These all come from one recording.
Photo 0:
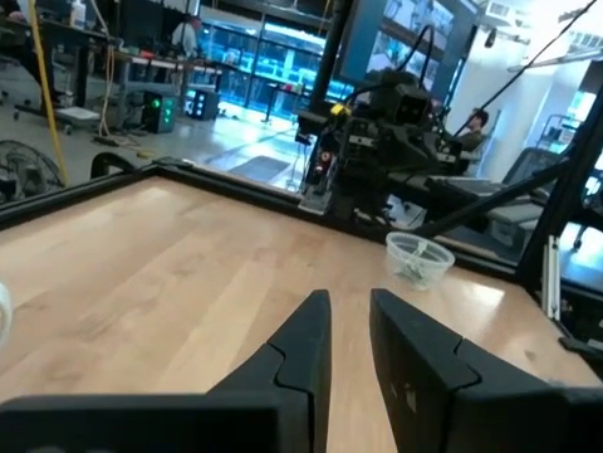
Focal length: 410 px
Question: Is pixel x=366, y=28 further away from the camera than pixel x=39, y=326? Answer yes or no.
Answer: yes

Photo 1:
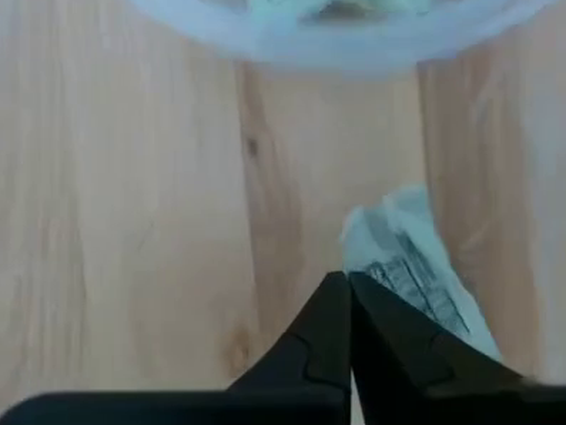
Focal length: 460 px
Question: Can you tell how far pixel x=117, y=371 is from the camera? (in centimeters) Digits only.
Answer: 12.6

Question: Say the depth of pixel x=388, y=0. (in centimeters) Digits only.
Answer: 11.1

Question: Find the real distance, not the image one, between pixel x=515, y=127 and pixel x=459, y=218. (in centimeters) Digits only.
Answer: 2.7

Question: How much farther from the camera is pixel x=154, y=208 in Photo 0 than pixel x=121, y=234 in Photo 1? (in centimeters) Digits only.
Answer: 51.1

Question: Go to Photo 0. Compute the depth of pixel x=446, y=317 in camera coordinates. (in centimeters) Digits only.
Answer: 55.6

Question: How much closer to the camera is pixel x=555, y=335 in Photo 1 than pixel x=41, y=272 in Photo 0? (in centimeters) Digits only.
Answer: 28.5

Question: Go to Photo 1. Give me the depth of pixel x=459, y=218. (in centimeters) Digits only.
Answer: 11.8

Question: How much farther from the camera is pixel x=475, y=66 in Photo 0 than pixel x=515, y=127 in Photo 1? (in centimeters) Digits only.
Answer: 421.5

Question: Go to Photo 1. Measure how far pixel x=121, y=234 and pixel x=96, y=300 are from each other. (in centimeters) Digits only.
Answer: 1.9

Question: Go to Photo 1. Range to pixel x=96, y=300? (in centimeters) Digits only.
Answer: 12.5

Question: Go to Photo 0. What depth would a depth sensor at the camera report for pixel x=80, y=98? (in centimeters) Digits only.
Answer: 406.4

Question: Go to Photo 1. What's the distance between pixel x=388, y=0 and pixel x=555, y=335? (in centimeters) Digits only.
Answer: 9.6

